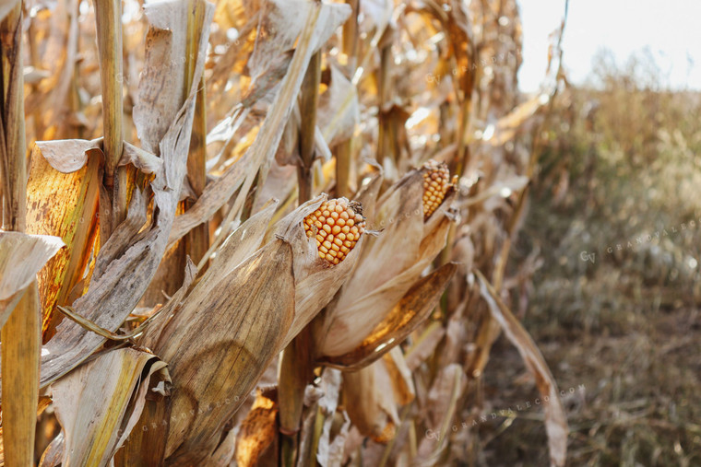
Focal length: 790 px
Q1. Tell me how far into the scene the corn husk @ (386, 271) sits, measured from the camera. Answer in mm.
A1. 687 mm

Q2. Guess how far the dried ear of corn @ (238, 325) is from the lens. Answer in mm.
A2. 545 mm

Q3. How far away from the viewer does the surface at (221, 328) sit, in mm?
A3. 546 mm

